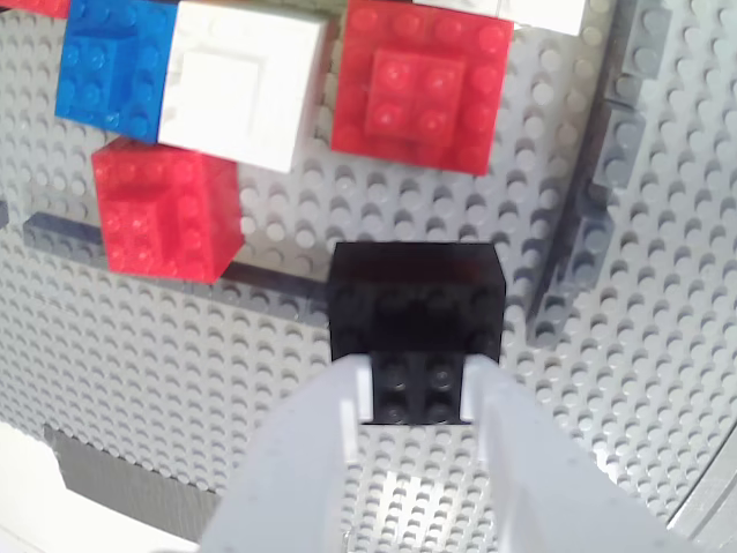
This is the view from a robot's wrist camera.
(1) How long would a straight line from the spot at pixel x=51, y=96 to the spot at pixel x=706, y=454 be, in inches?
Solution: 9.3in.
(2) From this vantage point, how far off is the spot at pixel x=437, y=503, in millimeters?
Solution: 205mm.
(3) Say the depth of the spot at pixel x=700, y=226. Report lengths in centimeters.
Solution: 14.1cm.
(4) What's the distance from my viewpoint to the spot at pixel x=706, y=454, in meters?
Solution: 0.175m.
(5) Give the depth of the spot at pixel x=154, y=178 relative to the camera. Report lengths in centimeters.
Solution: 13.4cm.
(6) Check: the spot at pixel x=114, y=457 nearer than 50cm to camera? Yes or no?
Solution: Yes.
